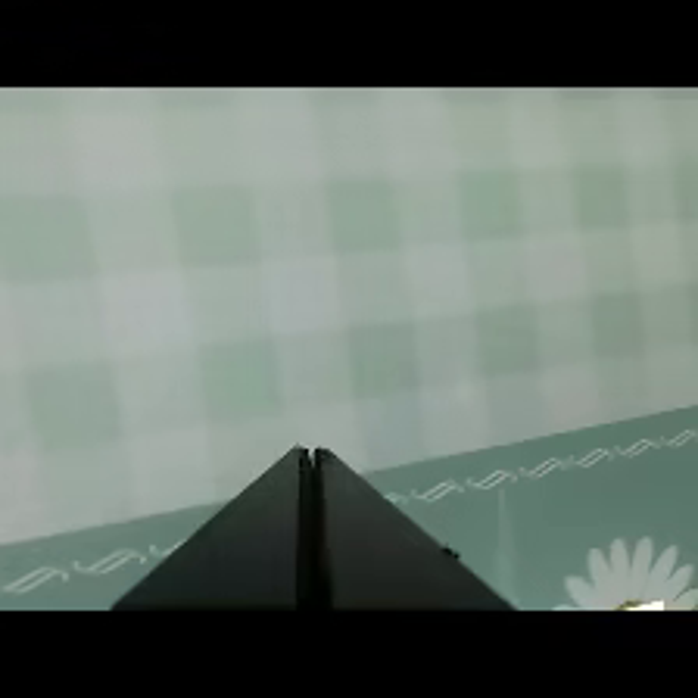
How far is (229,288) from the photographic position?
36.2 cm

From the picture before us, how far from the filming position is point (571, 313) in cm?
43.6

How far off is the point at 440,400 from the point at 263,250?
12.6cm

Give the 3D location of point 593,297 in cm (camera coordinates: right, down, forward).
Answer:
(15.8, -3.7, 44.1)

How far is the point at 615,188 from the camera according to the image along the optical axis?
44.4cm

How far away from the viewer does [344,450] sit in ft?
1.27

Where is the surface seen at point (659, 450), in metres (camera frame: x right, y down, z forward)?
(0.207, 0.055, 0.463)

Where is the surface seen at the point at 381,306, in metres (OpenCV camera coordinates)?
(0.029, -0.028, 0.392)

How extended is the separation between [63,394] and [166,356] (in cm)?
4.9

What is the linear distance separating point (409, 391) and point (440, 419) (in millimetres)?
25

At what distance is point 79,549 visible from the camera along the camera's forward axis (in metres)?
0.34

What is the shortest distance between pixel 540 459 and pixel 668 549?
0.375ft

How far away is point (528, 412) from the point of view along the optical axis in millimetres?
428

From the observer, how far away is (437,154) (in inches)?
15.75

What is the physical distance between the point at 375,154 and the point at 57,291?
0.566 ft

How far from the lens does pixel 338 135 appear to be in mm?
380

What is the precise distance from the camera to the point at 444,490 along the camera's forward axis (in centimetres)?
41.1

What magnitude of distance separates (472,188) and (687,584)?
286mm
